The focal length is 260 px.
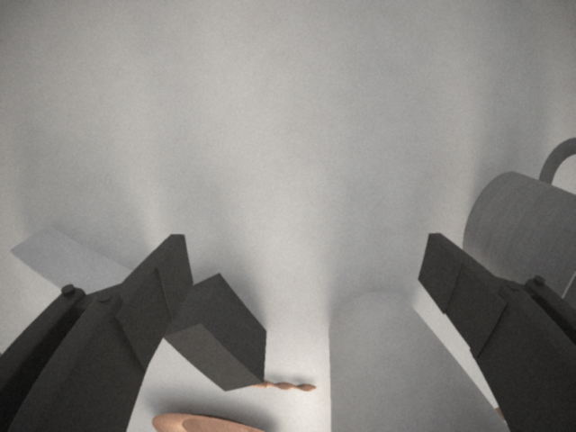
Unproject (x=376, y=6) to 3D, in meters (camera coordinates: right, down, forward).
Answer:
(0.043, -0.100, 0.090)

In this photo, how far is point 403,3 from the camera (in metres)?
0.088

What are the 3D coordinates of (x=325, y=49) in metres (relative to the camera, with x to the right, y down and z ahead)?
(0.017, -0.075, 0.099)

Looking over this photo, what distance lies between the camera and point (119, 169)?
0.116 meters

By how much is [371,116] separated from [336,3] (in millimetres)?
59

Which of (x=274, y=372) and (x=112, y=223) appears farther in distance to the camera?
(x=274, y=372)

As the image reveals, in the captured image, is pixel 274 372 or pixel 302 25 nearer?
pixel 302 25

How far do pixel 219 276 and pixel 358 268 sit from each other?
7.7cm

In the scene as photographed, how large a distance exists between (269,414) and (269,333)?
4.87 inches

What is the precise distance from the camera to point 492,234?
0.107 metres

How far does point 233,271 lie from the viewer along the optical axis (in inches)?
5.41

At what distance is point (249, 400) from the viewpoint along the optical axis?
0.188m

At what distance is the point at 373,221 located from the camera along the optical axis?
129 mm

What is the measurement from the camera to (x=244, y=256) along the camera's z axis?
134 mm

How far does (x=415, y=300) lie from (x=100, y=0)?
266mm

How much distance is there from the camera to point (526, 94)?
0.331 ft

